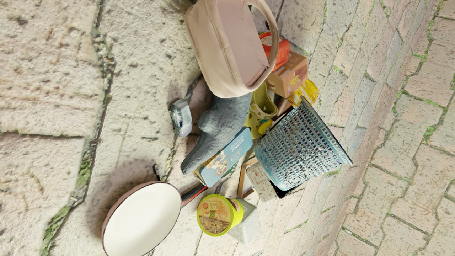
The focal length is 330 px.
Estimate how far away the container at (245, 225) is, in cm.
105.9
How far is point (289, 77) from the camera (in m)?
0.84
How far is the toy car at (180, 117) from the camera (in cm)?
69.6
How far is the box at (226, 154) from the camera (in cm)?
82.0
